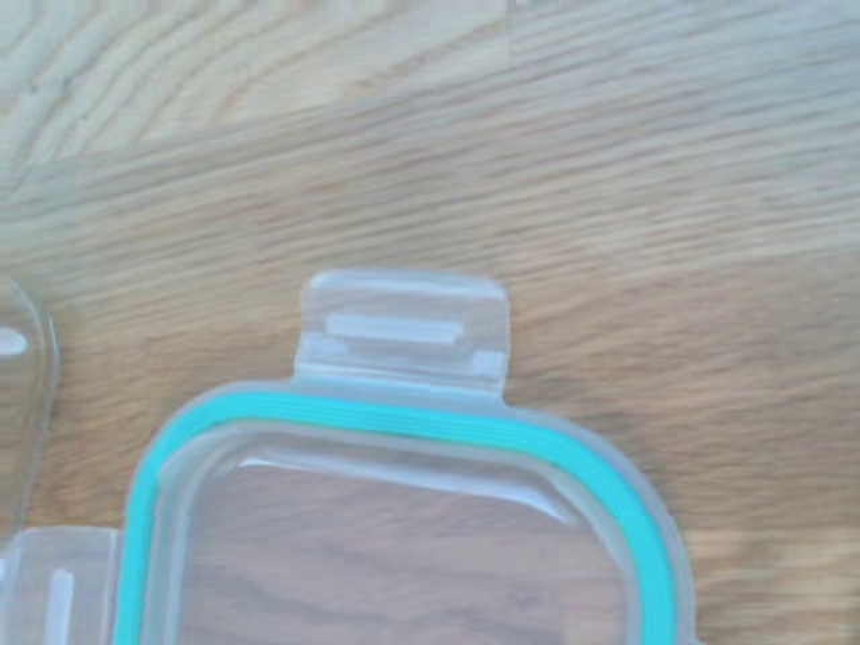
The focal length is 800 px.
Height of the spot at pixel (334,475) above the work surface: 0 mm
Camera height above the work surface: 169 mm
